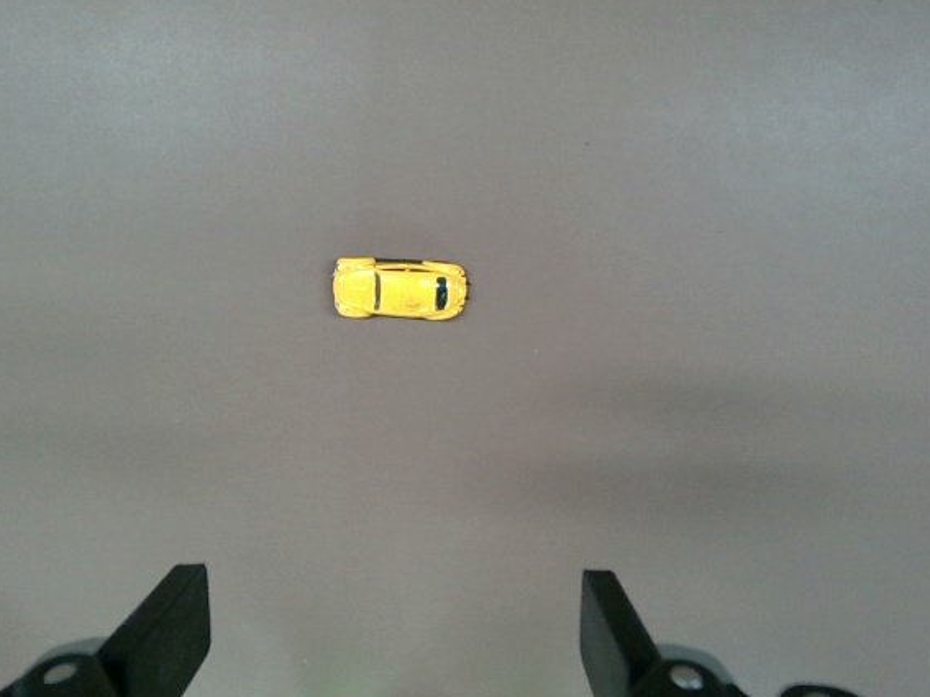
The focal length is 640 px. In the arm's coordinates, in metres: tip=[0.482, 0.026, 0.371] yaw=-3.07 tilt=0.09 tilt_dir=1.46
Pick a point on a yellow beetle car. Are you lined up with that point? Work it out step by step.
Yellow beetle car: at (369, 287)
Spot straight below the gripper: (431, 332)
Error right in the picture ≈ -0.046 m
Error up in the picture ≈ 0.040 m
Picture right, in the arm's axes = (cos(yaw), sin(yaw)) = (cos(-3.07), sin(-3.07)) = (-0.997, -0.072)
Picture up, in the arm's axes = (-sin(yaw), cos(yaw)) = (0.072, -0.997)
Move = error right × picture right + error up × picture up = -0.046 × (-0.997, -0.072) + 0.040 × (0.072, -0.997) = (0.049, -0.037) m
New position = tip + move = (0.482, 0.026) + (0.049, -0.037) = (0.531, -0.011) m
Length of the move = √(0.049² + (-0.037)²) = 0.061 m
Lined up (within 0.02 m)? 0.061 ≥ 0.02, so no
